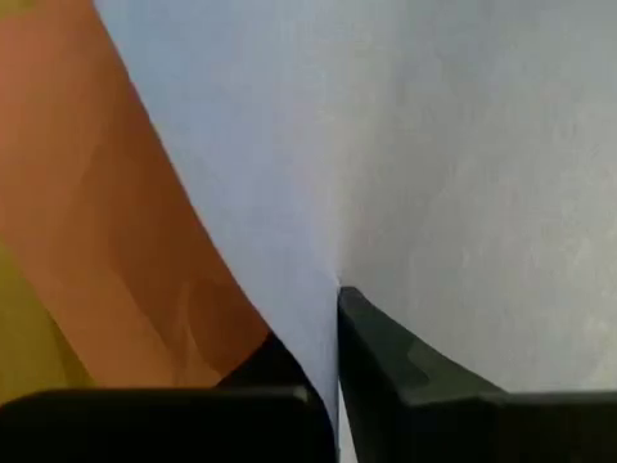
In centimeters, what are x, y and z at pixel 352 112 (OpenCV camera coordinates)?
(1.2, -3.3, 11.8)

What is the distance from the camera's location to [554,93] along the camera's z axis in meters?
0.127

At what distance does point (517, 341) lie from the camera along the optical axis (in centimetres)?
12.8

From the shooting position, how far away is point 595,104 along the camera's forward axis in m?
0.130

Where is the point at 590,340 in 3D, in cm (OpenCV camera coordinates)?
(8.8, 3.4, 13.3)

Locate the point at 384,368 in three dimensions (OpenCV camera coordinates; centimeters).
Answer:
(1.2, 2.1, 6.5)

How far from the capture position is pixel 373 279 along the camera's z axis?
0.123 meters

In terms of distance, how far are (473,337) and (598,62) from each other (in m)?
0.092

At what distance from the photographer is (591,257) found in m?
0.132

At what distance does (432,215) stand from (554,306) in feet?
0.160

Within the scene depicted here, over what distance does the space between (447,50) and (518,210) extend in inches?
2.01

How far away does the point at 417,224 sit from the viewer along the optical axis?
12.3cm

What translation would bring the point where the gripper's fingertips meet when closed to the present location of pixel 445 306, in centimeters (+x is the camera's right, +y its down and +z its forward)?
(3.4, 0.3, 1.6)

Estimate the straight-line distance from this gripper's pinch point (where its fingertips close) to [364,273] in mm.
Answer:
18

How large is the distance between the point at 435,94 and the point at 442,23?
1.9 cm

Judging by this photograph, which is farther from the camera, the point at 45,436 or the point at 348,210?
the point at 348,210

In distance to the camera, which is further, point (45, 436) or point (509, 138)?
point (509, 138)

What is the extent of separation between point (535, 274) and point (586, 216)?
25 millimetres

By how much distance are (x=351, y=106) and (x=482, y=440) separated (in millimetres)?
96

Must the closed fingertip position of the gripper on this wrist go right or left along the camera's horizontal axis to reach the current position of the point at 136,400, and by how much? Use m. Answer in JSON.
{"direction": "left", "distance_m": 0.021}

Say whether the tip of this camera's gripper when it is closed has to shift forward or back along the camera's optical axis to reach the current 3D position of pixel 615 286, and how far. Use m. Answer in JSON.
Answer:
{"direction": "forward", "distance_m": 0.024}

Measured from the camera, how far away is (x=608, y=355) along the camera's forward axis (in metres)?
0.134

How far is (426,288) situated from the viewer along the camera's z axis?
0.407ft

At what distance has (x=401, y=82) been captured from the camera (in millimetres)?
118

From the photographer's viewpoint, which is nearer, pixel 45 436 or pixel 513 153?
pixel 45 436
